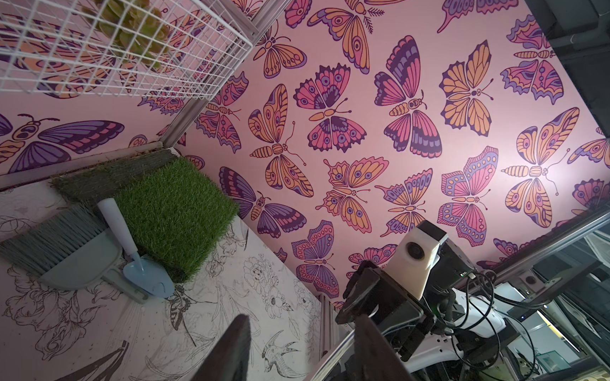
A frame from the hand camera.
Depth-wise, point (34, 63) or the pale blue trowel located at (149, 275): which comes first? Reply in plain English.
The nearer one is point (34, 63).
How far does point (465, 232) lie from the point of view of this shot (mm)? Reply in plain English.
Point (465, 232) sits about 775 millimetres away.
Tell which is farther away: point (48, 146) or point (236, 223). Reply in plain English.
Point (236, 223) is deeper.
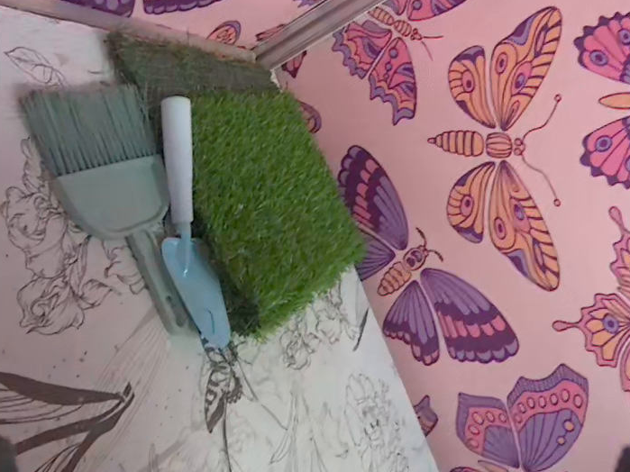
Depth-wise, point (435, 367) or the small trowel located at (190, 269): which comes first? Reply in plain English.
The nearer one is the small trowel located at (190, 269).
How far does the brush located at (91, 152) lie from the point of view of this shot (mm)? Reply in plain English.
The brush located at (91, 152) sits about 452 millimetres away.
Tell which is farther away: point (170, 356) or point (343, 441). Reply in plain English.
Point (343, 441) is deeper.
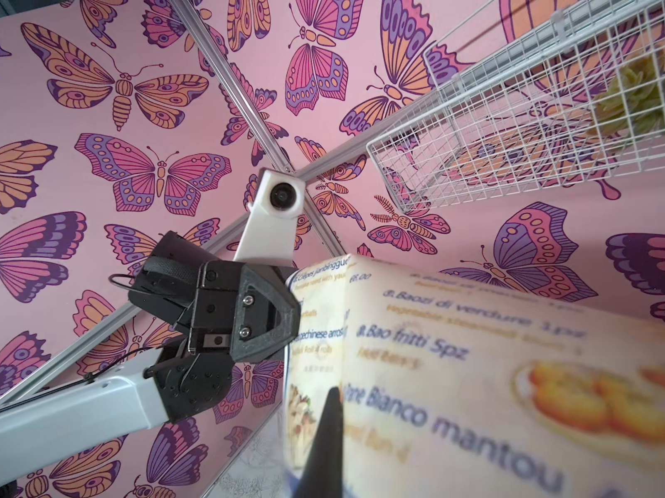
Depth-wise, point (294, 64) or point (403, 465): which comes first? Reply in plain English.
The nearer one is point (403, 465).
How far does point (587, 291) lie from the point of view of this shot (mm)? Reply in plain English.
Point (587, 291) sits about 407 millimetres away.
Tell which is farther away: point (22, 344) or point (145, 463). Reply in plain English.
Point (145, 463) is deeper.
